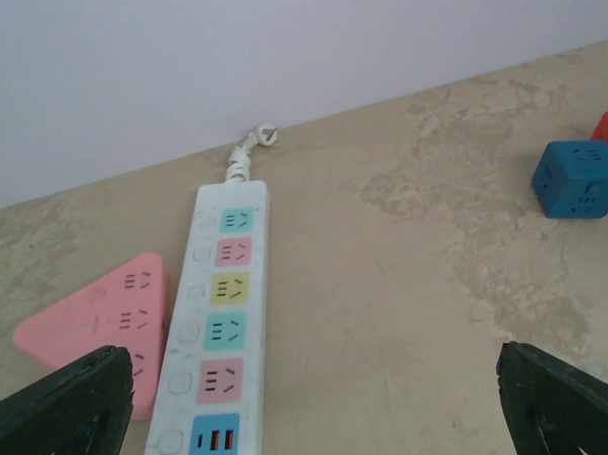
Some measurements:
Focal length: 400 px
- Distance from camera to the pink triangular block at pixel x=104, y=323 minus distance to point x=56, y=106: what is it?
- That's about -10.6 cm.
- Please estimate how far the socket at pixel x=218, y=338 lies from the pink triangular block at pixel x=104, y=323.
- It comes to 10.1 cm.
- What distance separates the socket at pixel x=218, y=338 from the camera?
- 32.9 cm or so.
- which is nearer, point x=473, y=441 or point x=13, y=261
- Point x=473, y=441 is the nearer one.
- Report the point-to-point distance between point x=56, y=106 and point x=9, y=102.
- Around 4.3 cm, point to point.
